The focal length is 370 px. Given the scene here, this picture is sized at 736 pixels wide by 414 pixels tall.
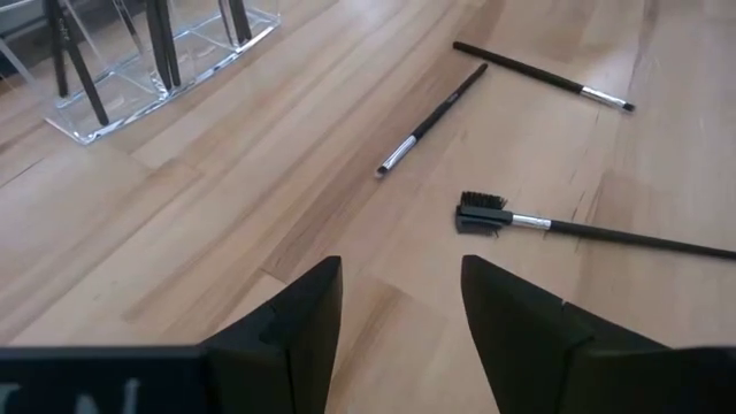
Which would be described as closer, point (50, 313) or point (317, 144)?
point (50, 313)

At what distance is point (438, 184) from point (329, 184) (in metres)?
0.064

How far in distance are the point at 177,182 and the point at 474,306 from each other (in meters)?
0.185

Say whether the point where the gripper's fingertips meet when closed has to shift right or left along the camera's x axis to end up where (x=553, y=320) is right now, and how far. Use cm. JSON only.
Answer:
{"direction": "right", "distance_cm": 2.3}

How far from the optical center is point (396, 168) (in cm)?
22.4

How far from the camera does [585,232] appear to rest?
7.86 inches

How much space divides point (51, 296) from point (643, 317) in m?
0.278

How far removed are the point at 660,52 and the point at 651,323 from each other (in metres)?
0.258

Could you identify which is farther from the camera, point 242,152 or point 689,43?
point 689,43

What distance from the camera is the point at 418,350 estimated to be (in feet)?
0.535

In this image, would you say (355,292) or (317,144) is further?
(317,144)

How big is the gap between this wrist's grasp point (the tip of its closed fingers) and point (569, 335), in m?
0.053

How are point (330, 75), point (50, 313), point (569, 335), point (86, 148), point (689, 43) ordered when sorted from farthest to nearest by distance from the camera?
point (689, 43)
point (330, 75)
point (86, 148)
point (50, 313)
point (569, 335)

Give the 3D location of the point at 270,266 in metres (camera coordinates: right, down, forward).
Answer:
(-0.049, 0.027, 0.184)

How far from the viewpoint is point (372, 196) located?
0.211 meters

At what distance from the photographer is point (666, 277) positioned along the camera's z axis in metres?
0.188

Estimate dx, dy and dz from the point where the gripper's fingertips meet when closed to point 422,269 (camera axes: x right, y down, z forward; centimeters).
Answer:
(1.6, 1.0, 7.6)

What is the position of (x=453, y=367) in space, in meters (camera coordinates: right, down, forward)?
(0.035, 0.067, 0.159)

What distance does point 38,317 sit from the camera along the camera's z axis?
0.540 feet

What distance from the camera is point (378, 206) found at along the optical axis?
0.681 feet

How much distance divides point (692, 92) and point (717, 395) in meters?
0.340

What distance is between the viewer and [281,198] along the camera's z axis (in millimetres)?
208

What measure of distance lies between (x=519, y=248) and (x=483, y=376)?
70 millimetres

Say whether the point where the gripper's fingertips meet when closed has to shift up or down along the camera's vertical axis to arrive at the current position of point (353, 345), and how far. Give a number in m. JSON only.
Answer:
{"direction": "down", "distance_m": 0.040}

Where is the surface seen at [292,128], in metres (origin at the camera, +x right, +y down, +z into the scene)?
(-0.051, -0.053, 0.241)

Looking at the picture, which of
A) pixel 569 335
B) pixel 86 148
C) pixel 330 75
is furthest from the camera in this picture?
pixel 330 75

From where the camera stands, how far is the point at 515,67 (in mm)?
287
